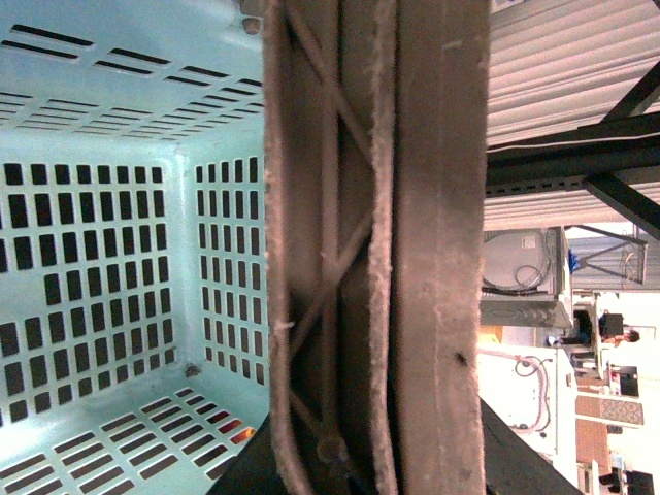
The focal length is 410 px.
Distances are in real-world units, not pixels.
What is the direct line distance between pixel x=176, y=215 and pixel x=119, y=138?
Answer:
7.6 cm
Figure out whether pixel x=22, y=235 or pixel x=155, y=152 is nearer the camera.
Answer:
pixel x=22, y=235
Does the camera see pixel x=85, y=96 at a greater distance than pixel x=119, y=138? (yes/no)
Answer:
no
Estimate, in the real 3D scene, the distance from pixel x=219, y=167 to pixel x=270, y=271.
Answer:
25.4 cm
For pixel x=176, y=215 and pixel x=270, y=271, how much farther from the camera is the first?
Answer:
26.3 cm
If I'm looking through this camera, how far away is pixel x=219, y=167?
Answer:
30.8 cm
